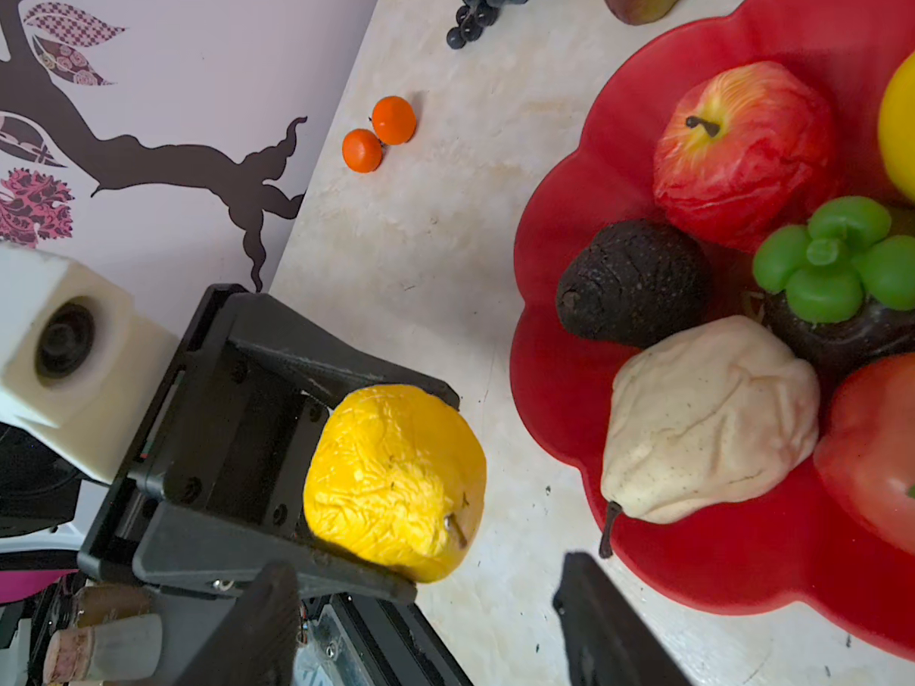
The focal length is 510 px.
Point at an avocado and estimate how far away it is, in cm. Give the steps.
Pixel: (633, 291)
Endpoints: (564, 271), (710, 295)
Size in pixels = sqrt((710 - 564)**2 + (295 - 271)**2) = 148 px
True size ~ 6.5 cm
Depth = focal length * true size / size in pixels = 510 * 6.5 / 148 = 22.4 cm
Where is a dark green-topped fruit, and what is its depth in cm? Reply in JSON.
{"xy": [851, 284], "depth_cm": 17.0}
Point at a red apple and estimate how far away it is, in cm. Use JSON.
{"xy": [742, 153], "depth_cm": 19.9}
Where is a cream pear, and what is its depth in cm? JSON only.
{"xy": [709, 418], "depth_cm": 18.6}
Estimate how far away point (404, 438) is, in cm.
14.4
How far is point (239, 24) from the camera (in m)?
0.640
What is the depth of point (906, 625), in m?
0.151
